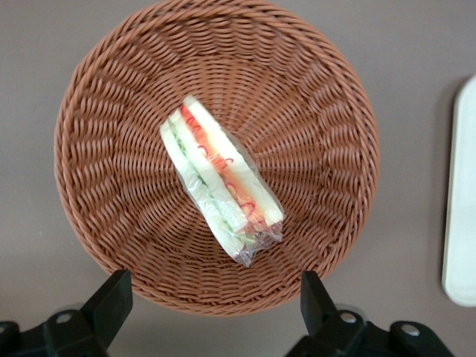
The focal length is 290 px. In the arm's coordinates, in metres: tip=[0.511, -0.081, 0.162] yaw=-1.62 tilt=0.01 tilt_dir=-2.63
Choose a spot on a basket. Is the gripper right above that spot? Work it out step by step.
Basket: at (112, 97)
Going straight down, the gripper lands at: (222, 247)
Offset right in the picture ≈ -0.105 m
Offset up in the picture ≈ 0.113 m
Picture right, in the arm's axes = (cos(yaw), sin(yaw)) = (cos(-1.62), sin(-1.62)) = (-0.049, -0.999)
Picture up, in the arm's axes = (-sin(yaw), cos(yaw)) = (0.999, -0.049)
Move = offset right × picture right + offset up × picture up = -0.105 × (-0.049, -0.999) + 0.113 × (0.999, -0.049) = (0.118, 0.099) m
Goal = tip + move = (0.511, -0.081) + (0.118, 0.099) = (0.629, 0.018) m
Length of the move = √(0.118² + 0.099²) = 0.154 m
Lined up (within 0.02 m)? 0.154 ≥ 0.02, so no
